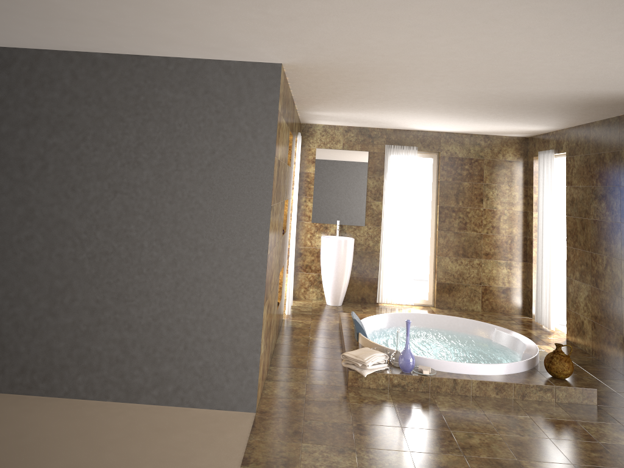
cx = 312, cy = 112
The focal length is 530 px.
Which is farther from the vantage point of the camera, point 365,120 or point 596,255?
point 365,120

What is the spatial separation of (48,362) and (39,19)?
2410 millimetres

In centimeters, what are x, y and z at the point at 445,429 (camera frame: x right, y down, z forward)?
(92, 217, 361)

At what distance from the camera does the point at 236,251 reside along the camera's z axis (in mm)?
3830

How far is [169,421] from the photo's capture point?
11.4 feet

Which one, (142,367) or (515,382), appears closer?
(142,367)

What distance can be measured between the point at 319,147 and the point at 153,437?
192 inches

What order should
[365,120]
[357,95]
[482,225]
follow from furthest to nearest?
1. [482,225]
2. [365,120]
3. [357,95]

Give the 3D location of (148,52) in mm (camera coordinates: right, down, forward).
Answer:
(-1217, -454, 3932)

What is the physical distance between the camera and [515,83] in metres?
4.17

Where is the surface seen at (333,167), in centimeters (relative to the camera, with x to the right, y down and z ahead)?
(32, 79, 769)

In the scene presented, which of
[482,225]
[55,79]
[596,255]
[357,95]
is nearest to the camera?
[55,79]

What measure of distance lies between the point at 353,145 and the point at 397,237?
1453mm

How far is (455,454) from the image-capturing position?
3.26 m

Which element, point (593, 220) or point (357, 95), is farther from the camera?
point (593, 220)

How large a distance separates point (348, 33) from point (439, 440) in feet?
8.88

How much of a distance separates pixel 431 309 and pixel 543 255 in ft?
5.52

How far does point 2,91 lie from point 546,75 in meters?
4.09

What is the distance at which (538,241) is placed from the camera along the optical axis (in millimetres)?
7018

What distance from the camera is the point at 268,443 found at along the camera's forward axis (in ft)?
10.7

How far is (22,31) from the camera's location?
359 centimetres

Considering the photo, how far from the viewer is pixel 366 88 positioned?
477cm

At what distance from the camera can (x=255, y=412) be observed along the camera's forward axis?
3.68m
